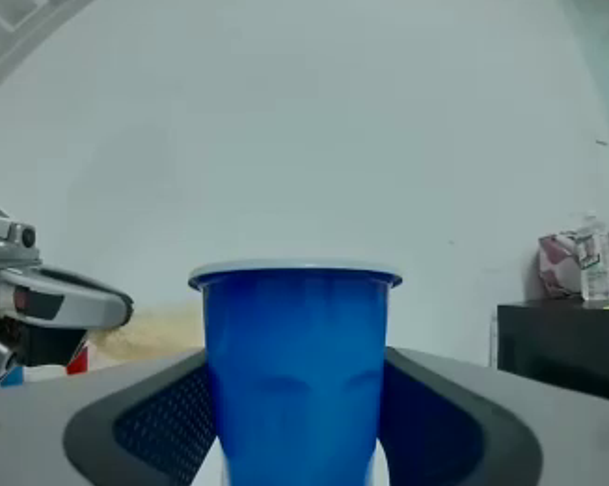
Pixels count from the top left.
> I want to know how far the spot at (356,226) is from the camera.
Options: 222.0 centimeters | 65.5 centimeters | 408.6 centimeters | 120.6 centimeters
65.5 centimeters
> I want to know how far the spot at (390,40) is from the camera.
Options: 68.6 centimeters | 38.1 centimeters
68.6 centimeters
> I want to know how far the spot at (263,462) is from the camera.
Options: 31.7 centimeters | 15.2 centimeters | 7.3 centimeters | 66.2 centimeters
7.3 centimeters
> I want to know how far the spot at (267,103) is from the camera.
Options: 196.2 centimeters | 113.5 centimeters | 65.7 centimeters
65.7 centimeters
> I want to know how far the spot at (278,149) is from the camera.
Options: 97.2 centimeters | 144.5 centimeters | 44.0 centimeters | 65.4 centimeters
65.4 centimeters
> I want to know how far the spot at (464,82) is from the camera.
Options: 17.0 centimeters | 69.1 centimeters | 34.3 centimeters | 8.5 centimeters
69.1 centimeters
